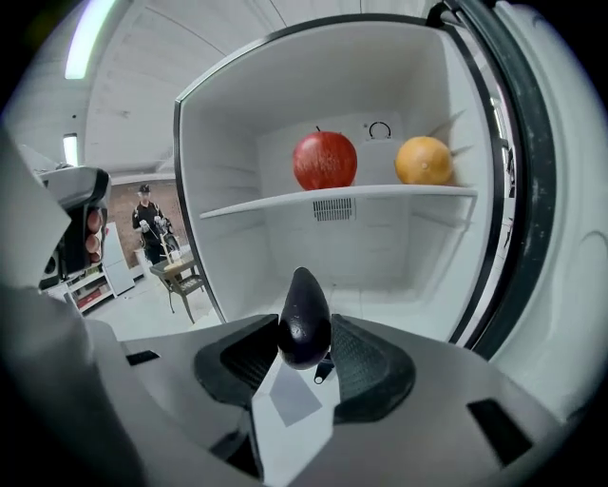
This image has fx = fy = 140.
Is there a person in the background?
Yes, on the left.
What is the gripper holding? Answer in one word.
Eggplant
Does the spot at pixel (346, 172) or the dark eggplant seen at (304, 307) sit farther from the camera?
The spot at pixel (346, 172).
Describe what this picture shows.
A gripper holds a dark purple eggplant in front of an open white fridge with a red apple and an orange fruit on its shelf, while a person stands in the room behind.
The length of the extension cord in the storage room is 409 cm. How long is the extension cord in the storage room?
The extension cord is 409 cm long.
